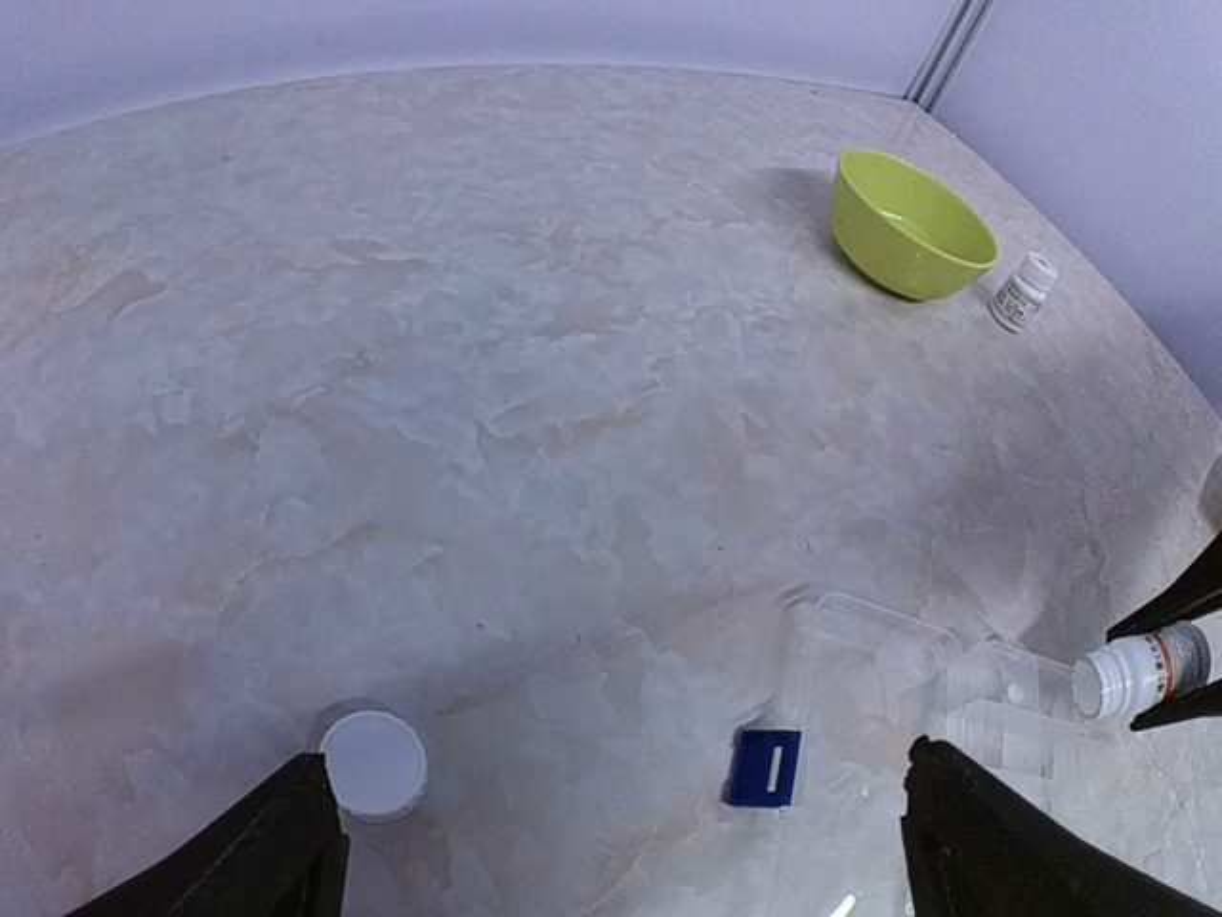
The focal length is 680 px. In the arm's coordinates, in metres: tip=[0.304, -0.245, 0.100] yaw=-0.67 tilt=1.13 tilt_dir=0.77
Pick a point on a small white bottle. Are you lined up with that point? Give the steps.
Small white bottle: pixel (1020, 297)
Where the gripper would land if it went straight down: (536, 842)
Offset right in the picture ≈ 0.293 m
Offset up in the picture ≈ 0.292 m
Picture right, in the arm's axes = (cos(yaw), sin(yaw)) = (cos(-0.67), sin(-0.67)) = (0.784, -0.621)
Picture up, in the arm's axes = (-sin(yaw), cos(yaw)) = (0.621, 0.784)
Move = offset right × picture right + offset up × picture up = 0.293 × (0.784, -0.621) + 0.292 × (0.621, 0.784) = (0.411, 0.047) m
Goal = tip + move = (0.304, -0.245) + (0.411, 0.047) = (0.715, -0.198) m
Length of the move = √(0.411² + 0.047²) = 0.414 m
Lined up (within 0.02 m)? 0.414 ≥ 0.02, so no
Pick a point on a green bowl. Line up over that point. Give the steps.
Green bowl: pixel (881, 220)
Where the gripper would land if it went straight down: (536, 842)
Offset right in the picture ≈ 0.160 m
Offset up in the picture ≈ 0.280 m
Picture right, in the arm's axes = (cos(yaw), sin(yaw)) = (cos(-0.67), sin(-0.67)) = (0.784, -0.621)
Picture up, in the arm's axes = (-sin(yaw), cos(yaw)) = (0.621, 0.784)
Move = offset right × picture right + offset up × picture up = 0.160 × (0.784, -0.621) + 0.280 × (0.621, 0.784) = (0.299, 0.120) m
Goal = tip + move = (0.304, -0.245) + (0.299, 0.120) = (0.603, -0.125) m
Length of the move = √(0.299² + 0.120²) = 0.322 m
Lined up already (within 0.02 m)? 0.322 ≥ 0.02, so no
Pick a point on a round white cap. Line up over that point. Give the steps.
Round white cap: pixel (375, 753)
Where the gripper would land if it went straight down: (536, 842)
Offset right in the picture ≈ -0.045 m
Offset up in the picture ≈ 0.019 m
Picture right, in the arm's axes = (cos(yaw), sin(yaw)) = (cos(-0.67), sin(-0.67)) = (0.784, -0.621)
Picture up, in the arm's axes = (-sin(yaw), cos(yaw)) = (0.621, 0.784)
Move = offset right × picture right + offset up × picture up = -0.045 × (0.784, -0.621) + 0.019 × (0.621, 0.784) = (-0.023, 0.043) m
Goal = tip + move = (0.304, -0.245) + (-0.023, 0.043) = (0.281, -0.202) m
Length of the move = √((-0.023)² + 0.043²) = 0.049 m
Lined up already (within 0.02 m)? 0.049 ≥ 0.02, so no
